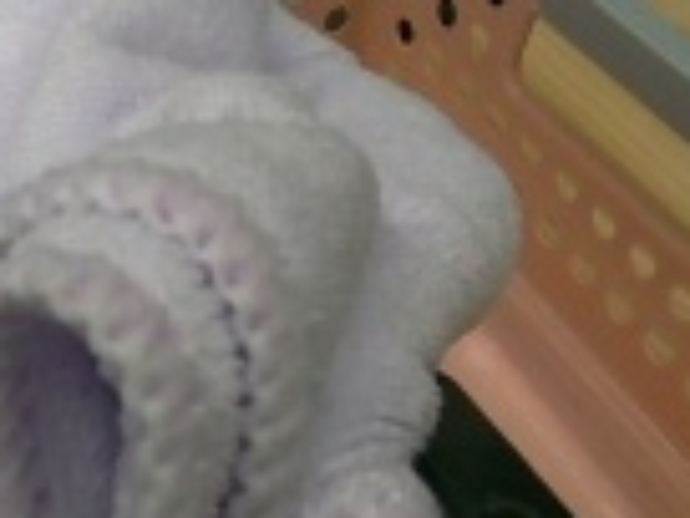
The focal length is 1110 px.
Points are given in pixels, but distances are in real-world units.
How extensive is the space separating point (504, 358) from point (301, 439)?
0.251 m

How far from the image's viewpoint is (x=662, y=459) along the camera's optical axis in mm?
294

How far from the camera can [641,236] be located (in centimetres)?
29.2

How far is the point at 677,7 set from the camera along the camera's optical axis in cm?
43.6

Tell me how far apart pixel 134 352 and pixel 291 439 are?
0.013 metres

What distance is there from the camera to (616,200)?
297mm

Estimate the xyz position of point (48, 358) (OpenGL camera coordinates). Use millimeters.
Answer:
(-18, -6, -67)

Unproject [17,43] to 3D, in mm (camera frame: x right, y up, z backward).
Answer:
(-37, 25, -124)

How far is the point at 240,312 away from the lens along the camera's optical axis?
0.064 m

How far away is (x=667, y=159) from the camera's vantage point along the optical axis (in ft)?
0.933

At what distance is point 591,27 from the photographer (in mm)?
291

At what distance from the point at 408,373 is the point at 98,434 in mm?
24

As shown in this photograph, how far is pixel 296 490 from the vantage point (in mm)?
71

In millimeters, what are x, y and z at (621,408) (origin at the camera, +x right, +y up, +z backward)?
(69, -40, -304)

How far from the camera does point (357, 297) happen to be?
0.083 m

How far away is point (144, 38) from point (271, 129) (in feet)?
0.123
